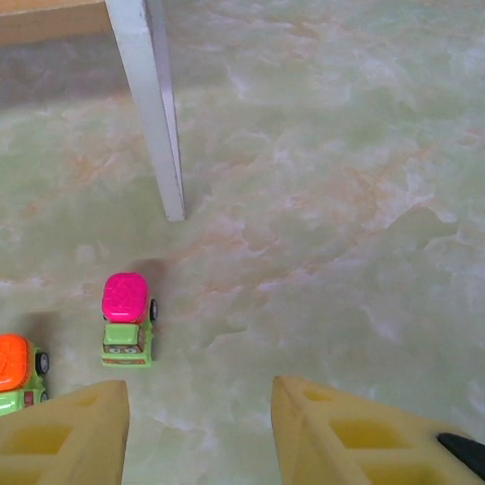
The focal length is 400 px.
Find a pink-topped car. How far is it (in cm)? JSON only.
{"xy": [130, 312], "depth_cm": 21.8}
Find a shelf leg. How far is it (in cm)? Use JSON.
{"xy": [136, 19], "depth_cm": 13.0}
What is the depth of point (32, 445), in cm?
7.2
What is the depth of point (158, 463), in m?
0.216
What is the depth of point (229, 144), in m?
0.300
